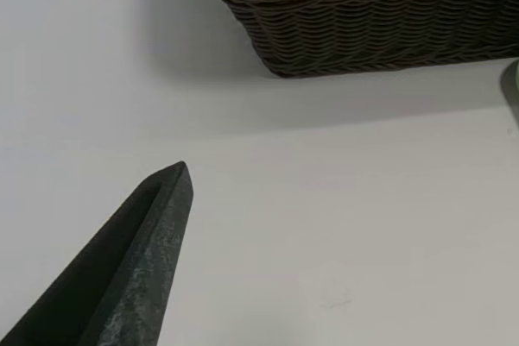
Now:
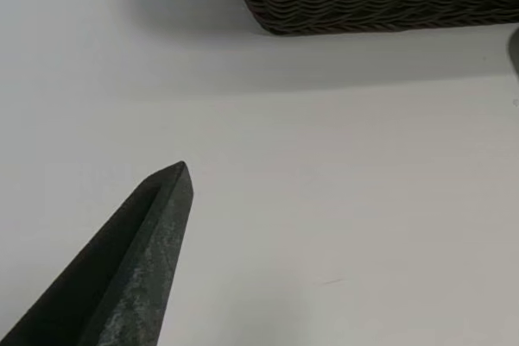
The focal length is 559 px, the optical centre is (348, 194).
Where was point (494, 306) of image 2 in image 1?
[494, 324]
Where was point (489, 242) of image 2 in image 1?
[488, 264]
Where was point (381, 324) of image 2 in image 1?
[387, 344]
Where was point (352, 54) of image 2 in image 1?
[354, 93]
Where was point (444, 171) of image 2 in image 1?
[443, 198]
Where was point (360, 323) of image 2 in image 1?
[367, 343]
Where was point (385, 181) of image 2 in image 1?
[388, 210]
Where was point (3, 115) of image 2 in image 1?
[33, 160]
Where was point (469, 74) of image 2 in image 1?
[464, 108]
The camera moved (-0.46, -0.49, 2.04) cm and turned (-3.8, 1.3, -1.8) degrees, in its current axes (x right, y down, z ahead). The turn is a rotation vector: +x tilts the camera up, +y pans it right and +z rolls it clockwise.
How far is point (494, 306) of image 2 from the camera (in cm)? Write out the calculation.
Match in image 1: (494, 324)
Lens distortion: small
Corrected for the turn = (494, 324) rotated by (3.8, -1.3, 1.8) degrees = (475, 289)
Disparity in x = 475 - 494 = -19 px
Pixels from centre = 475 - 348 = 127 px
Depth = (focal length * move right - pixels from centre * move ahead) / disparity = (559 * (-0.46) - 127 * 2.04) / (-19) = (-257.14 - 259.08) / (-19) = -516.22 / (-19) = 27.2 cm
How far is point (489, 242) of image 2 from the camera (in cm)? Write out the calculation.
Match in image 1: (488, 264)
Lens distortion: small
Corrected for the turn = (488, 264) rotated by (3.8, -1.3, 1.8) degrees = (472, 230)
Disparity in x = 472 - 489 = -17 px
Pixels from centre = 472 - 348 = 124 px
Depth = (focal length * move right - pixels from centre * move ahead) / disparity = (559 * (-0.46) - 124 * 2.04) / (-17) = (-257.14 - 252.96) / (-17) = -510.1 / (-17) = 30.0 cm
